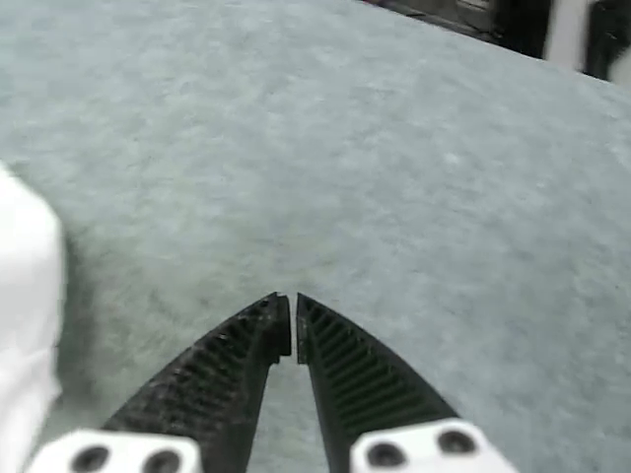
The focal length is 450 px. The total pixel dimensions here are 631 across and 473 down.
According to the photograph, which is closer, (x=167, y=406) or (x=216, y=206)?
(x=167, y=406)

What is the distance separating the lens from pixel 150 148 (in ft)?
1.09

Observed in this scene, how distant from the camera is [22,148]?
328mm

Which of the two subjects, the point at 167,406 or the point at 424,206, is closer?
the point at 167,406

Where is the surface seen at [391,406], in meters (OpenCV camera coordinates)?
(0.016, 0.034, 0.088)

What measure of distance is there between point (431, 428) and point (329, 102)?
0.971 ft

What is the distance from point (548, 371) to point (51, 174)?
37.7cm

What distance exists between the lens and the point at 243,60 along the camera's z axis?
346 mm

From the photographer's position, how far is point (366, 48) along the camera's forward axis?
0.35 m

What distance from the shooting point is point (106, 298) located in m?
0.31

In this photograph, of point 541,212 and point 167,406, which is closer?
point 167,406

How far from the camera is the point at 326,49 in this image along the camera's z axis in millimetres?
349

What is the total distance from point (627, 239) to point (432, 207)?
144 millimetres

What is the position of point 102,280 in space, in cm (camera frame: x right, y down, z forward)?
(-14.5, 3.5, 31.3)

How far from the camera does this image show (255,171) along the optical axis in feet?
1.08

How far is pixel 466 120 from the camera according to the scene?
340 mm

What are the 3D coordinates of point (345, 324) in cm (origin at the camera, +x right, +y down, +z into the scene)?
(0.9, 2.5, 11.8)

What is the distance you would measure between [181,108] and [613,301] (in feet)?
1.13

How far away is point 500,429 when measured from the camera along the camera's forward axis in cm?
30.1

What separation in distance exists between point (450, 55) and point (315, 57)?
0.342ft

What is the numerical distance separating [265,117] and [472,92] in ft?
0.52
